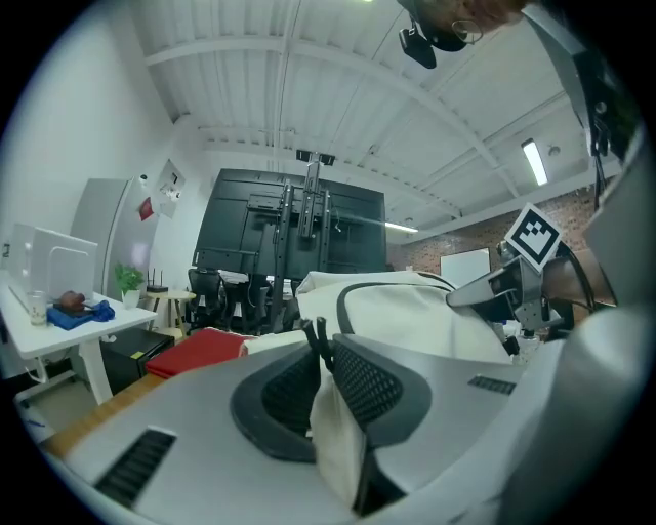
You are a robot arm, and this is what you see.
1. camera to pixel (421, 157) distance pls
1.99 m
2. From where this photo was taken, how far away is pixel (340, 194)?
1.02 m
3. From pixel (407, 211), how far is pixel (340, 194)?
3.67 m
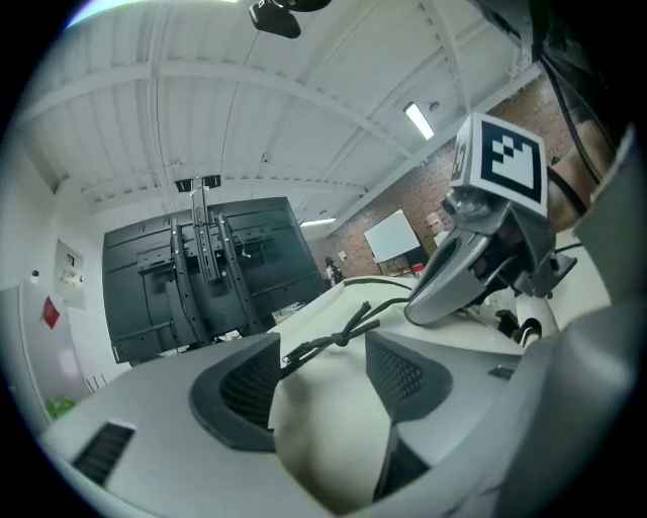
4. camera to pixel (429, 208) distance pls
3.14 m
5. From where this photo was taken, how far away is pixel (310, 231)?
5.36 m
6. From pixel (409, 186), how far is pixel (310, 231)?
3.41 m
